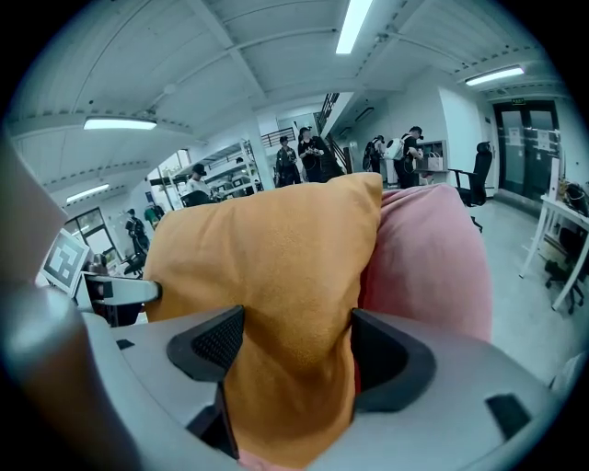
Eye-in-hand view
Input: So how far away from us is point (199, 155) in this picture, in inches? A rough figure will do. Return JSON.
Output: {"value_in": 224}
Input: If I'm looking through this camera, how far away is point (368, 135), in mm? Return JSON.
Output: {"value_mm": 3788}
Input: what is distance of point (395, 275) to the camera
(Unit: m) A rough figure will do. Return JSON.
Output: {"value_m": 0.13}
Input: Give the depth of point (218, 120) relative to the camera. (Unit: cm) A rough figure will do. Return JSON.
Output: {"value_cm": 233}
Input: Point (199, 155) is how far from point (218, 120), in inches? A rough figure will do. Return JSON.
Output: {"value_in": 192}
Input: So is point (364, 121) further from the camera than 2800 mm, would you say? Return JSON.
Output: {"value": true}
